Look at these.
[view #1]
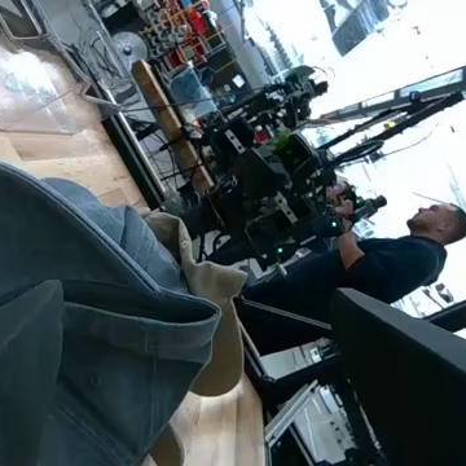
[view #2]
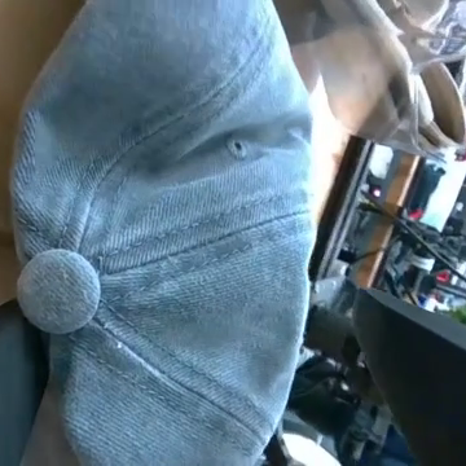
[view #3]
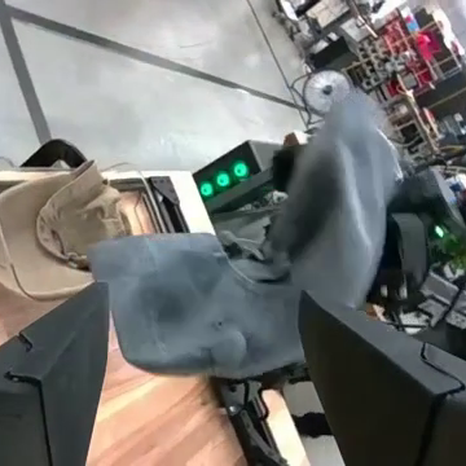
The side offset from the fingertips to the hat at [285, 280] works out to 44 mm to the right.
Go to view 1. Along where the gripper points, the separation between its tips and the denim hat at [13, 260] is 119 mm.
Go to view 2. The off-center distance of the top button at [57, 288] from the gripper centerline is 34 mm to the left.
